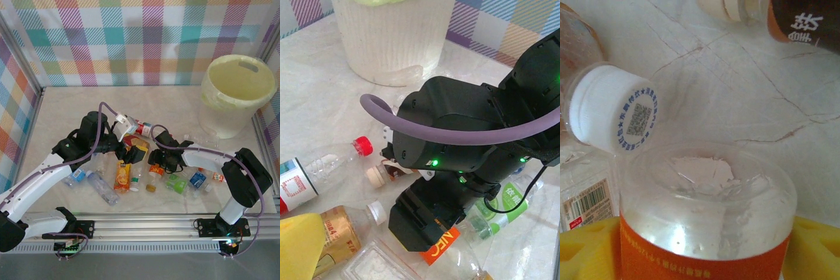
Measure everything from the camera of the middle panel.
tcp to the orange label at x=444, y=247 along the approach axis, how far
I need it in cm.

12.8 centimeters

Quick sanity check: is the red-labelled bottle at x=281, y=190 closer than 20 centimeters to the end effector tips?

no

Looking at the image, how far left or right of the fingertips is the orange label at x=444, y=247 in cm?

right: 0.5 centimeters

